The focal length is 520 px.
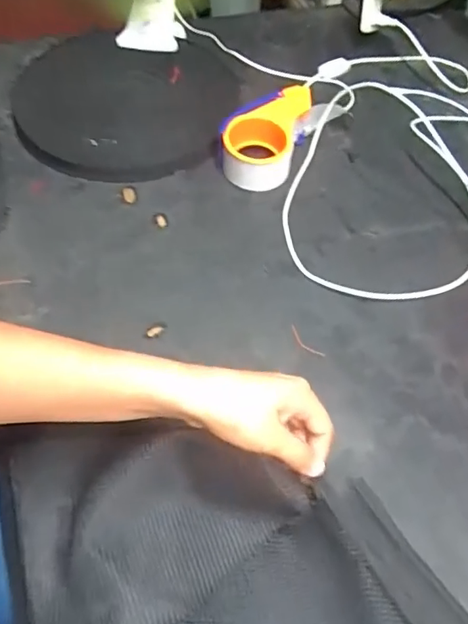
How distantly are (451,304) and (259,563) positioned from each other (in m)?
0.31

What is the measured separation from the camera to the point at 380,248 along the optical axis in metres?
0.57

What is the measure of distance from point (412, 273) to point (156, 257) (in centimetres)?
27.3

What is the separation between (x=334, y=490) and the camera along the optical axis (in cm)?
39.2

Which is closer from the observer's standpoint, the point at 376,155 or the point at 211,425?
the point at 211,425

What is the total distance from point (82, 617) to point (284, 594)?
5.24 inches

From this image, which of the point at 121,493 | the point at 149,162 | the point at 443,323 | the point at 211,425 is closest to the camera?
the point at 211,425

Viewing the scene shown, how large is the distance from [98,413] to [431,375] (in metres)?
0.30

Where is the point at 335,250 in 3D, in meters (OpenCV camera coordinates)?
(0.113, -0.069, 0.565)

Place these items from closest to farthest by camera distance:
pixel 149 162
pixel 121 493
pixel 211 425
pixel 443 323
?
1. pixel 211 425
2. pixel 121 493
3. pixel 443 323
4. pixel 149 162

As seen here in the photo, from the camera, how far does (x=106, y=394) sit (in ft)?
1.15

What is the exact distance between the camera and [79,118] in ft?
2.07

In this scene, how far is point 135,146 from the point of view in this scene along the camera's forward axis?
2.019 feet

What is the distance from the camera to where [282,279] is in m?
0.53

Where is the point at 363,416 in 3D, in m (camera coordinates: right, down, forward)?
(0.112, 0.089, 0.446)

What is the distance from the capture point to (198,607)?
14.35 inches

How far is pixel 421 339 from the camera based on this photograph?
0.50 meters

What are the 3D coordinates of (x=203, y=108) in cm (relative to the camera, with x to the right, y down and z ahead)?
(-4.1, -27.7, 69.1)

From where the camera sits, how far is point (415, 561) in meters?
0.38

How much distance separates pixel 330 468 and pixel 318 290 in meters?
0.19

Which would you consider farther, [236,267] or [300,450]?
[236,267]

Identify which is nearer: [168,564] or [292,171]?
[168,564]

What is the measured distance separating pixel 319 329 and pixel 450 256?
0.598ft
